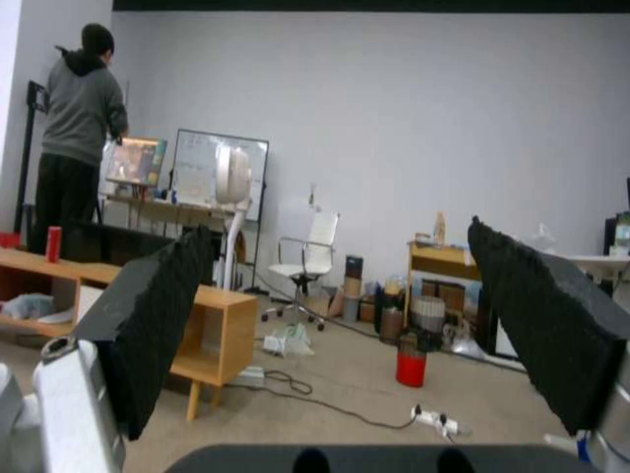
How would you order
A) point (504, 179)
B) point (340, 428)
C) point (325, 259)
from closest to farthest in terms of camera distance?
point (340, 428) → point (325, 259) → point (504, 179)

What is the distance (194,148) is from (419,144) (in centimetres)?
309.9

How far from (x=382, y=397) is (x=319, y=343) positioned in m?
0.893

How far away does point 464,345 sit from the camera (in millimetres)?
2789

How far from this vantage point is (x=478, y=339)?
3.213m

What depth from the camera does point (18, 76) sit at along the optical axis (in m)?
3.092

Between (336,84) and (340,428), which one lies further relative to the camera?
(336,84)

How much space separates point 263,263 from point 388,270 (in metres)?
1.668

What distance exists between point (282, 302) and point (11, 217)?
275.8 centimetres

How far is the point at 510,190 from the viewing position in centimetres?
390.7

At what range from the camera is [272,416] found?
1.420 meters

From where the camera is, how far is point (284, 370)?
1953 mm

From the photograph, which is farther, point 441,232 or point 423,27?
point 423,27

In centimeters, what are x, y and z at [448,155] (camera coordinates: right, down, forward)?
(170.0, -76.0, 408.2)

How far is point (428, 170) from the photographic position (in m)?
4.106

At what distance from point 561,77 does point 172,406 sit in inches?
193.50

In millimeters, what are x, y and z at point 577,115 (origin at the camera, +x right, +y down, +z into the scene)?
(3181, -1085, 3870)

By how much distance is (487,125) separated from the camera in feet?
13.254

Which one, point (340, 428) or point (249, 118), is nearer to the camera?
point (340, 428)

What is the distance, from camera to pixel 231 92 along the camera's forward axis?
15.532ft

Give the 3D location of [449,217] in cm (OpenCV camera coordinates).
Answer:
(168.2, -16.4, 399.9)

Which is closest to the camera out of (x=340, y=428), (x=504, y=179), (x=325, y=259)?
(x=340, y=428)

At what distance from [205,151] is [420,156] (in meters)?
2.945
